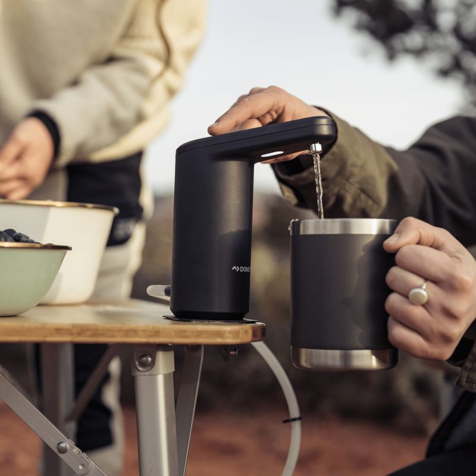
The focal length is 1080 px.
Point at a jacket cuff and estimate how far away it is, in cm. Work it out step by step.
Pixel: (50, 129)
Edges: (37, 109), (59, 152)
Apparent size = √((59 − 37)² + (152 − 109)²) = 48 px
Real size ≈ 7.0 cm
Depth = focal length × real size ÷ apparent size = 1080 × 7.0 ÷ 48 = 157.5 cm
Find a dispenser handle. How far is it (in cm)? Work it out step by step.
Pixel: (267, 140)
Edges: (177, 153), (335, 129)
Apparent size = √((335 − 177)² + (153 − 129)²) = 160 px
Real size ≈ 14.0 cm
Depth = focal length × real size ÷ apparent size = 1080 × 14.0 ÷ 160 = 94.5 cm
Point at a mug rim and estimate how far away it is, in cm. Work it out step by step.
Pixel: (343, 226)
Edges: (290, 226), (397, 224)
Apparent size = √((397 − 290)² + (226 − 224)²) = 107 px
Real size ≈ 8.9 cm
Depth = focal length × real size ÷ apparent size = 1080 × 8.9 ÷ 107 = 89.8 cm
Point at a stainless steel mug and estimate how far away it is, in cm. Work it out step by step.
Pixel: (340, 294)
Edges: (338, 218), (342, 369)
Apparent size = √((342 − 338)² + (369 − 218)²) = 151 px
Real size ≈ 12.5 cm
Depth = focal length × real size ÷ apparent size = 1080 × 12.5 ÷ 151 = 89.4 cm
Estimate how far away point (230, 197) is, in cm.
96.2
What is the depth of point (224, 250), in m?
0.956
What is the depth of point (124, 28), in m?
1.793
